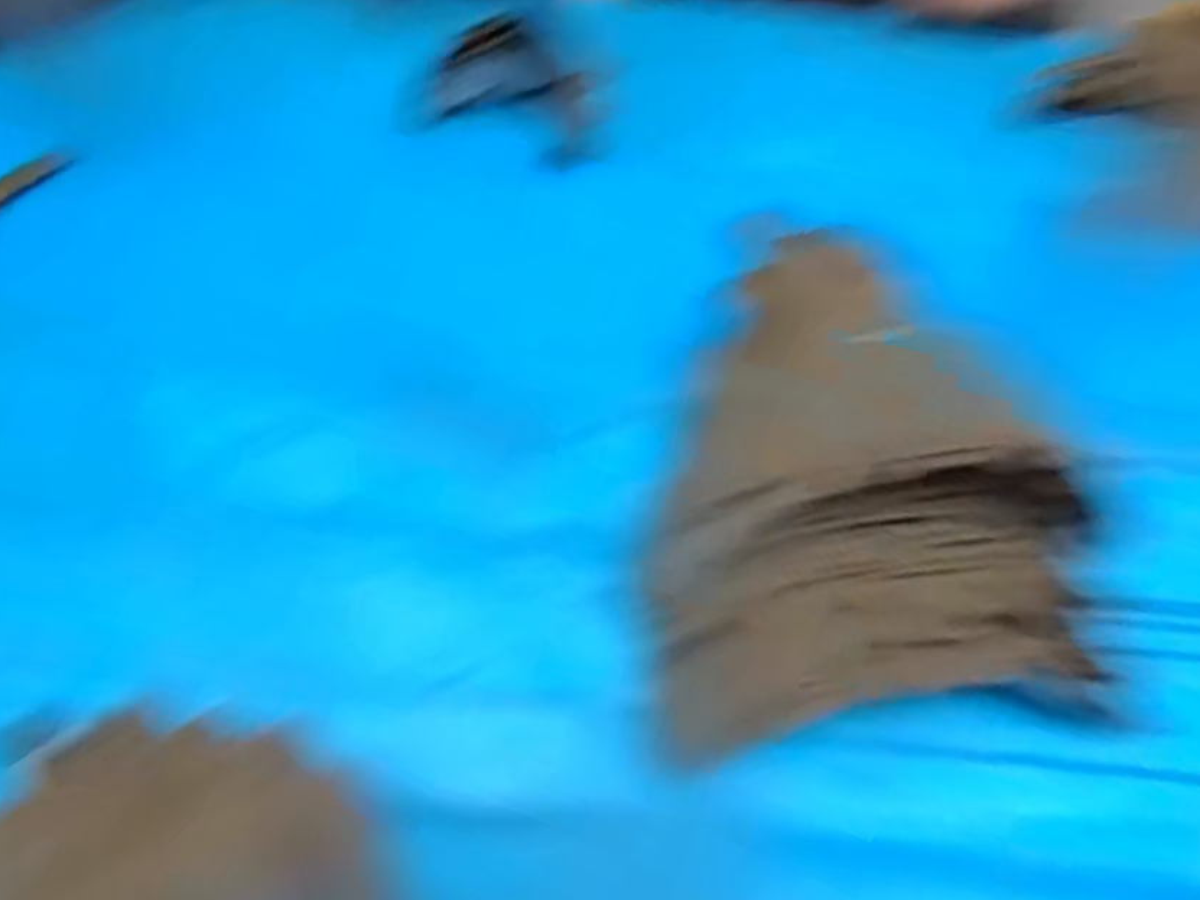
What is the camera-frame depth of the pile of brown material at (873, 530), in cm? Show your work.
Opposite edges: (794, 231), (790, 733)
Real span parallel to the image plane ≈ 22.5 cm
Span in pixels = √((794 − 790)² + (733 − 231)²) = 502 px
Focal length ≈ 920 px
Depth = focal length × real span ÷ span in pixels = 920 × 22.5 ÷ 502 = 41.2 cm
